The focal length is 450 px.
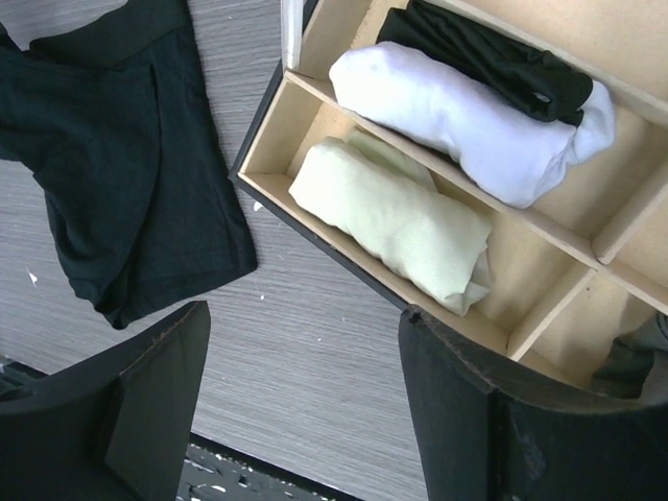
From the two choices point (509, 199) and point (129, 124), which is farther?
point (129, 124)

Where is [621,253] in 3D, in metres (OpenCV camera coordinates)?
(0.130, 0.001, 0.211)

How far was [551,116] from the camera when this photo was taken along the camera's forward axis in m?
0.162

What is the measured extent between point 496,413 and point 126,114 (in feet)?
1.093

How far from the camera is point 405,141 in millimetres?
209

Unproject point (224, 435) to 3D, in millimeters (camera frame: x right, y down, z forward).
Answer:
(-85, 145, 346)

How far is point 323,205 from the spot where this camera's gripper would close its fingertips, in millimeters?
85

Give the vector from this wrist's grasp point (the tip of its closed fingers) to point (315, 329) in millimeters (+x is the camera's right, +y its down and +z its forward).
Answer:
(-1, 32, 146)

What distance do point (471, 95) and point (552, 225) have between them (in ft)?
0.232

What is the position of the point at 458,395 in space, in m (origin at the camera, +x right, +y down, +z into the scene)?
(0.025, 0.029, 0.090)

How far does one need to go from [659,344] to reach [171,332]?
19.3 cm

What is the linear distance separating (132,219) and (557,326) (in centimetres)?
29.3

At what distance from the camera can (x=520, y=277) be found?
234 millimetres

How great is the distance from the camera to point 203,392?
34.9cm

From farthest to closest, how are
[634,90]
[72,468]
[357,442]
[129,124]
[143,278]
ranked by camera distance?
[143,278] > [129,124] > [357,442] > [634,90] > [72,468]

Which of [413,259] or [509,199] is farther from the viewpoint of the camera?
[413,259]

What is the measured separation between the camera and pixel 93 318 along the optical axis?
39.2 cm

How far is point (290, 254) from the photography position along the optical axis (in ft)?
0.962

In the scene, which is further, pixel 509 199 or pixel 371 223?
pixel 371 223

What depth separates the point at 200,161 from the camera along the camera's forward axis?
0.307 metres

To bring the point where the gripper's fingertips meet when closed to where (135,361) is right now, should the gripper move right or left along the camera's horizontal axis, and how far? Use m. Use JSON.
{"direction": "left", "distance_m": 0.029}

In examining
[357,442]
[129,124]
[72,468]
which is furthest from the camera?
[129,124]

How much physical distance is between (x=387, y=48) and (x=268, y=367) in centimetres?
22.0

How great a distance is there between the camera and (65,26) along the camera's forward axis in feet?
1.141

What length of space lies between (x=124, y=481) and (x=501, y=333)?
19.8 centimetres

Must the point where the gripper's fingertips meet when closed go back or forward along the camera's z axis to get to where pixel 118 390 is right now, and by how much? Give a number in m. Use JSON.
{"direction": "back", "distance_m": 0.072}

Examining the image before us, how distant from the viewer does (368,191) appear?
21.1 centimetres
